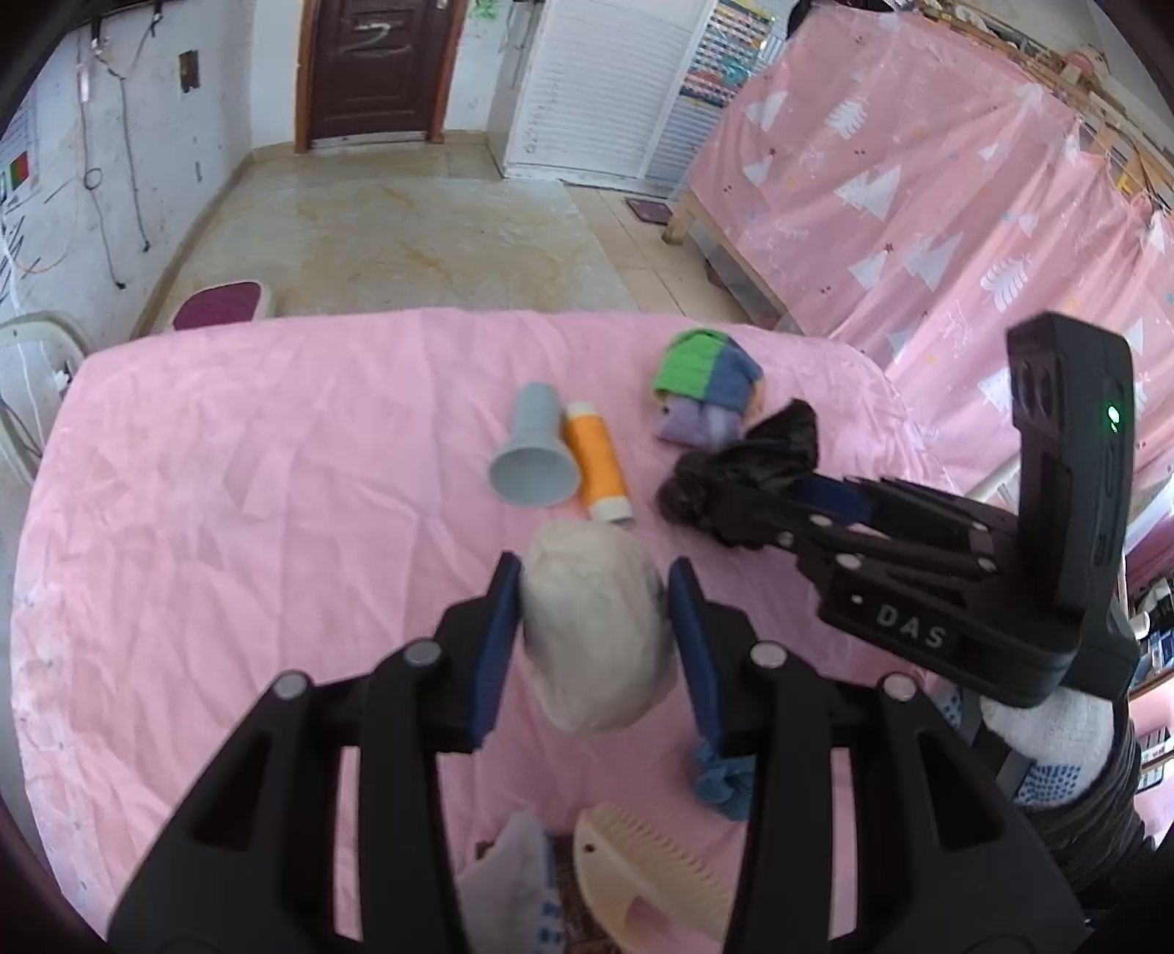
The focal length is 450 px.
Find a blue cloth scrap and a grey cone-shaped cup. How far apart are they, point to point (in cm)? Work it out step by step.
Blue cloth scrap: at (723, 783), depth ≈ 11.1 cm
Grey cone-shaped cup: at (532, 472), depth ≈ 16.0 cm
Gap in the image plane ≈ 11.5 cm
Depth gap = 16.0 - 11.1 = 4.9 cm
Distance = √(gap in the image plane² + depth gap²) = √(11.5² + 4.9²) = 12.5 cm
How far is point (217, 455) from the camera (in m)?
0.136
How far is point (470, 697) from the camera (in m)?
0.068
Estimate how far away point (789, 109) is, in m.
1.176
